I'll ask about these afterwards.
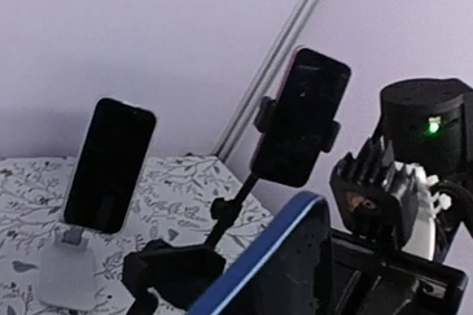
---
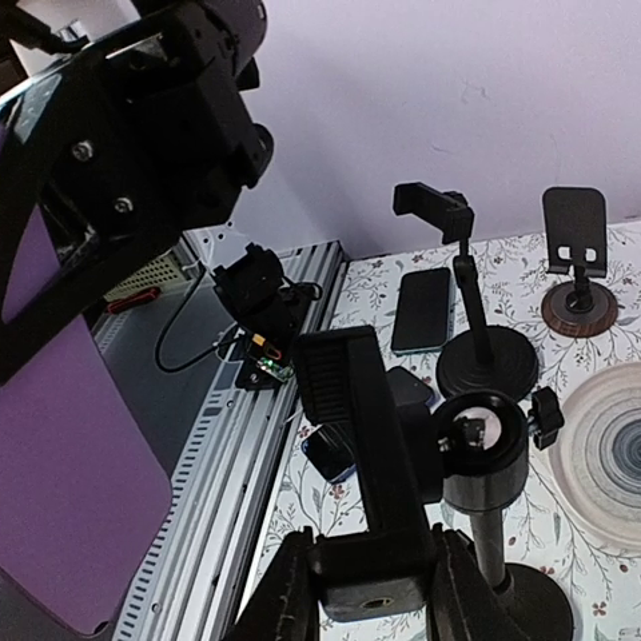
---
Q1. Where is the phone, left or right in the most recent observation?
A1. right

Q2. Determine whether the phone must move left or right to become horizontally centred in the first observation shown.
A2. right

